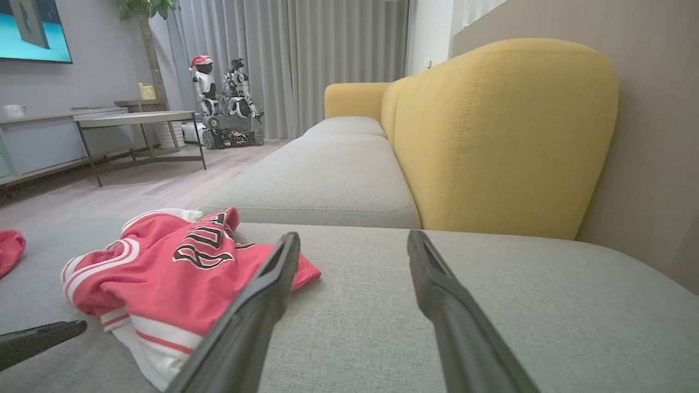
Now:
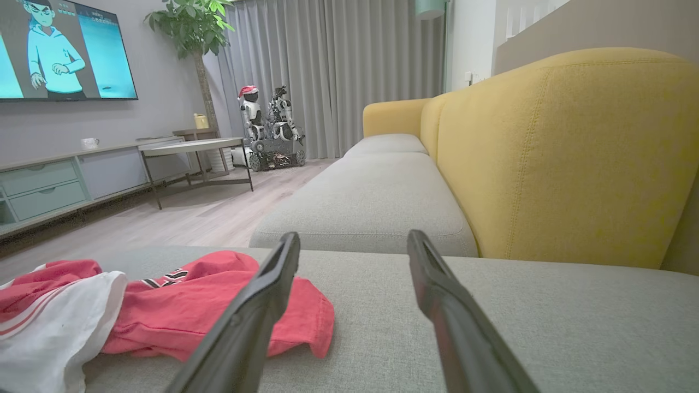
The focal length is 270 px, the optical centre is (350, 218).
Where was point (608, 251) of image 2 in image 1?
[529, 225]
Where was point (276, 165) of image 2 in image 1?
[232, 143]
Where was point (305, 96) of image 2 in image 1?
[264, 71]
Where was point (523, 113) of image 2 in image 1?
[461, 96]
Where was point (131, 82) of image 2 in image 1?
[64, 43]
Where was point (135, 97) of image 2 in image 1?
[69, 60]
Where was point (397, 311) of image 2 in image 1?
[331, 273]
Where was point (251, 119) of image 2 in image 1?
[204, 92]
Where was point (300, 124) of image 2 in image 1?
[258, 100]
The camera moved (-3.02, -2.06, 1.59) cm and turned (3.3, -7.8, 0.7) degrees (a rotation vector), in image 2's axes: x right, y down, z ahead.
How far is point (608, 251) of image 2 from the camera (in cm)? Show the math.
Same point in image 1: (529, 225)
Lens distortion: too large to triangulate
Estimated depth ≈ 46.8 cm
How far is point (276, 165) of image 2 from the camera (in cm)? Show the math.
Same point in image 1: (232, 143)
Lens distortion: small
Without the rotation = (232, 143) rotated by (-3.3, 7.8, -0.7) degrees = (274, 164)
Shift in x = 274 − 276 = -2 px, too small to triangulate
Estimated depth ≈ 334.1 cm
